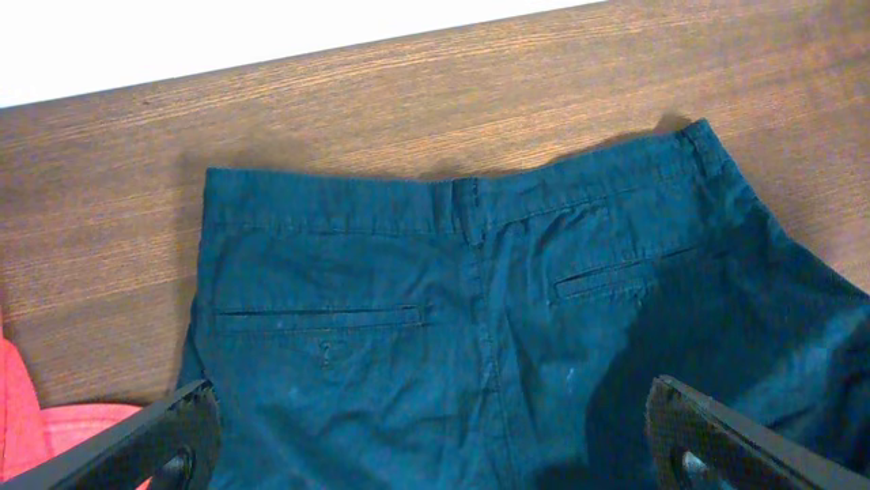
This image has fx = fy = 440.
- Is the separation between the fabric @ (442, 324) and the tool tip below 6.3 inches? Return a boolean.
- False
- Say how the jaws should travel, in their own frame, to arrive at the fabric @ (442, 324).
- 0.2 inches right, 4.8 inches down and 7.7 inches forward
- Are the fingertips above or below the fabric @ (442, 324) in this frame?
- Below
